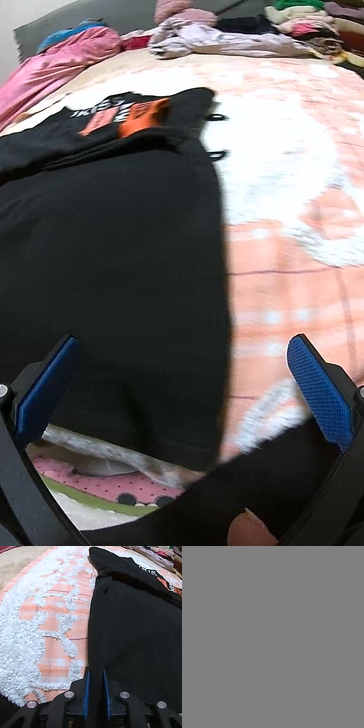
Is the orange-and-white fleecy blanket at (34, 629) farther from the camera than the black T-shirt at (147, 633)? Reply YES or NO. NO
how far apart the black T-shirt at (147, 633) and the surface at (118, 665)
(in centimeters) roughly 7.3 centimetres
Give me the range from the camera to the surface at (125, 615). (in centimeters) roughly 17.3 centimetres
